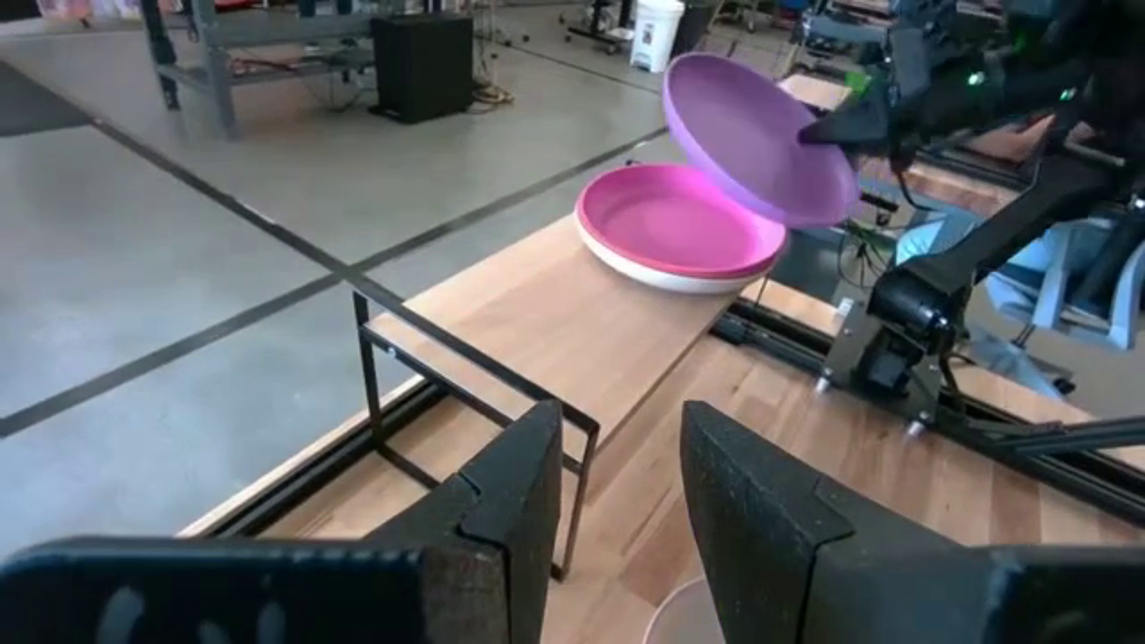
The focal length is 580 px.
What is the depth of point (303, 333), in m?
1.94
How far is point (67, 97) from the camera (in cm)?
318.7
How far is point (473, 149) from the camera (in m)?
3.46
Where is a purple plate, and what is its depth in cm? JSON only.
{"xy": [737, 118], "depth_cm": 52.9}
